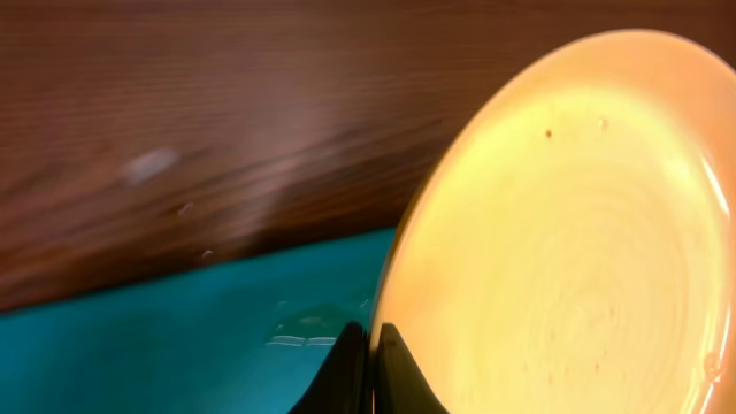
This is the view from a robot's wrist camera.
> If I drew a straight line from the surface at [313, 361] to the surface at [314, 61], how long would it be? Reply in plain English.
8.2 inches or so.
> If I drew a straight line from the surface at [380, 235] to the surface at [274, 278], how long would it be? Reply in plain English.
3.2 inches or so.
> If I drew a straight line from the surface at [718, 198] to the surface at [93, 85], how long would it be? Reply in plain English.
12.6 inches or so.
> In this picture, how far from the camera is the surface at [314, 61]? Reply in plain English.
About 10.2 inches from the camera.
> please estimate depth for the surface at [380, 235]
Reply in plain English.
Around 10.9 inches.
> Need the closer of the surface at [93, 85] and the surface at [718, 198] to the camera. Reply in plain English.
The surface at [718, 198], it seems.
